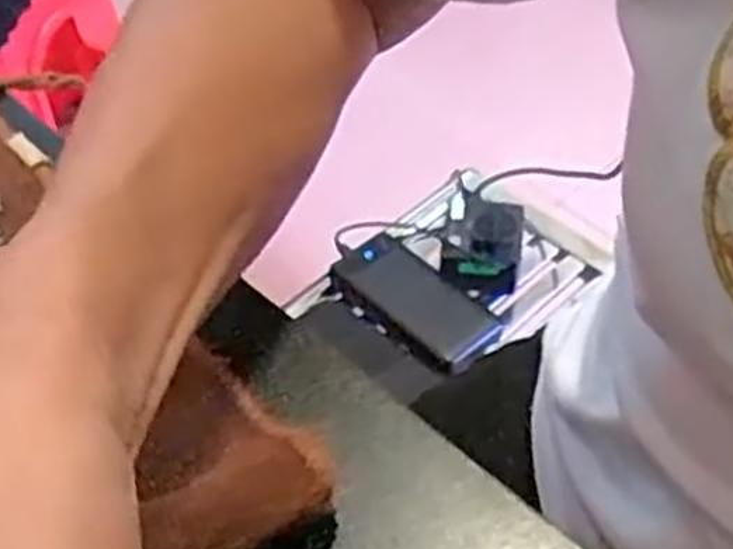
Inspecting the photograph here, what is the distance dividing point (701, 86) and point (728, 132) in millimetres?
14

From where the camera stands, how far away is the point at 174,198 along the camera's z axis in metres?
0.220

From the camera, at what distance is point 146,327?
0.670 feet

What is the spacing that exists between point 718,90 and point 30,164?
9.48 inches

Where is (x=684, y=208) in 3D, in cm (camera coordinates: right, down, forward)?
(8.0, -1.7, 24.6)

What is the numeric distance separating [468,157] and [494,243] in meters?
0.168

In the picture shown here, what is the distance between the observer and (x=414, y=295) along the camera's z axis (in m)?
0.854

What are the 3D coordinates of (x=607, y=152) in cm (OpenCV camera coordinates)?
(25.8, -13.1, 104.6)

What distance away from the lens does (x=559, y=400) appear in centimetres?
41.1

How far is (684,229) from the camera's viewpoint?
25.0 centimetres

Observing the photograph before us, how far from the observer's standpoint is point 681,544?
1.094 feet

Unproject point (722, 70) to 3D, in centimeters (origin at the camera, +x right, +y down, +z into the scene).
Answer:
(8.2, -4.7, 22.5)

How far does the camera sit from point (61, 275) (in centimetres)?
18.9

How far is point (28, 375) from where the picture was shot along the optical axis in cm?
16.6

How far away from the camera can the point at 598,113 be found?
103.4cm
